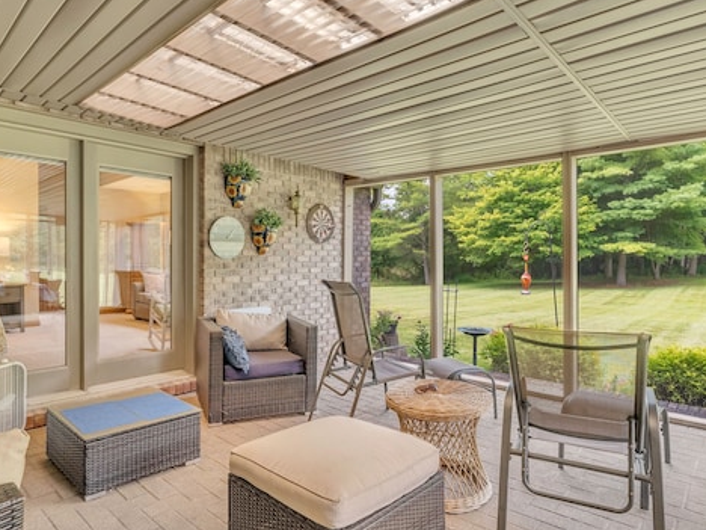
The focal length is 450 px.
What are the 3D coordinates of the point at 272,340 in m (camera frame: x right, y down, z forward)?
(-0.77, 0.70, 4.13)

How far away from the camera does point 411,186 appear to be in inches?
270

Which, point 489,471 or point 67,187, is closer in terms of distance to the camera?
point 489,471

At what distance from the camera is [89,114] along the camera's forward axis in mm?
3589

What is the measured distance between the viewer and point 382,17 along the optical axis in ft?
7.10

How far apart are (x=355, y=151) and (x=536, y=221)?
2.48 meters

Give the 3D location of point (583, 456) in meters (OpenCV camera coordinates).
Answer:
(1.59, 1.34, 3.28)

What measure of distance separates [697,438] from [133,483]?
4.15 meters

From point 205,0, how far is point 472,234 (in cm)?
483

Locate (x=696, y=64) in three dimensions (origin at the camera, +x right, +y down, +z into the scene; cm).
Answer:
(191, -112, 267)

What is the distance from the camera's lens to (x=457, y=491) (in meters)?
2.64

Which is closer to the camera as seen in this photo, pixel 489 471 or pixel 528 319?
pixel 489 471

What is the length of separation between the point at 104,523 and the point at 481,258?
5.15 m

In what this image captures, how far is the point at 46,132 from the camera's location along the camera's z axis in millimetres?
3530

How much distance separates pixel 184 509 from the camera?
7.71 ft

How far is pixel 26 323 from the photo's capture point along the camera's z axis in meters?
3.57

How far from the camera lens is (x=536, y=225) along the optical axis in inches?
222

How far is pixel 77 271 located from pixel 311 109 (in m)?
2.47

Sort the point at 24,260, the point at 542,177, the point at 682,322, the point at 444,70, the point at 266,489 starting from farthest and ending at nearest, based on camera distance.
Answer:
the point at 542,177 > the point at 682,322 > the point at 24,260 > the point at 444,70 > the point at 266,489

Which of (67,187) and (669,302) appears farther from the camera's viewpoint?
(669,302)

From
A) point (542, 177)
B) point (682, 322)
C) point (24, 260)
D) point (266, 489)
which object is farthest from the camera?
point (542, 177)

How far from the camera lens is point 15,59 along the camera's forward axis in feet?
8.27

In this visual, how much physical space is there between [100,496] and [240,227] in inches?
113
